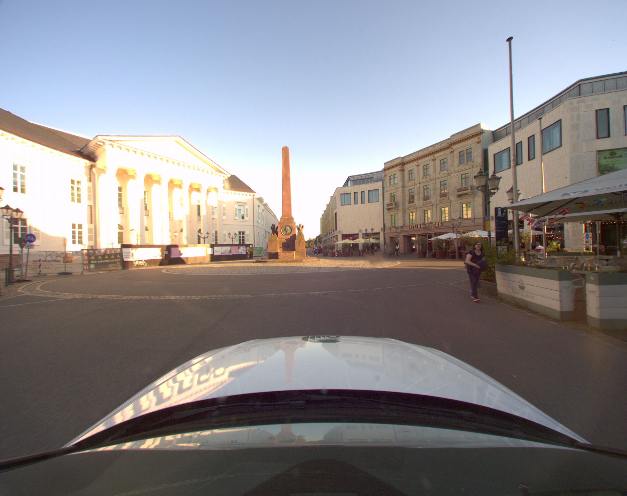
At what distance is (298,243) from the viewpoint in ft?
74.8

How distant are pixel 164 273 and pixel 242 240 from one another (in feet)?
106

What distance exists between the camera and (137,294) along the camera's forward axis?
8400 mm

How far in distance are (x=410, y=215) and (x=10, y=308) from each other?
141 ft

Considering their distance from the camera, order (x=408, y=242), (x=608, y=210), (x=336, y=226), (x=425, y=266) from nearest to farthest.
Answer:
(x=608, y=210) < (x=425, y=266) < (x=408, y=242) < (x=336, y=226)

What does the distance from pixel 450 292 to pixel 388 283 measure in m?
2.37

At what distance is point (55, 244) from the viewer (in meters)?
26.3

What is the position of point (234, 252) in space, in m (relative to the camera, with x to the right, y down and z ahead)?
(-13.10, 1.00, 36.82)

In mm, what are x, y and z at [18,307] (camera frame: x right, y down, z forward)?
(-8775, 1770, 6883)

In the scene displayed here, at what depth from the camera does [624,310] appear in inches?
162

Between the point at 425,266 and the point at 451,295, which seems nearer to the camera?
the point at 451,295

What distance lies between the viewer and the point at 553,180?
22.6 m

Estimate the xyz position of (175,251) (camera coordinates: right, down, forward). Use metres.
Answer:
(-18.13, 0.67, 29.89)

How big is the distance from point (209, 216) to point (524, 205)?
44483 millimetres

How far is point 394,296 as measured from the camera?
706 cm

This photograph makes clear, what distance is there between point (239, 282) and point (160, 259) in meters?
22.9

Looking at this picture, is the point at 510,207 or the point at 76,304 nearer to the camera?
the point at 510,207

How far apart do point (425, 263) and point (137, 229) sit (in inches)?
1358

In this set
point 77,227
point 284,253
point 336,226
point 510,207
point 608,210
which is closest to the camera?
point 510,207

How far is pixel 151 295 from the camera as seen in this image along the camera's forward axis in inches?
323

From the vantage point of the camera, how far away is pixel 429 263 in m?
18.9

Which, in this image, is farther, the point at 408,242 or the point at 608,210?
the point at 408,242

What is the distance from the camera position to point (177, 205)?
38109 millimetres
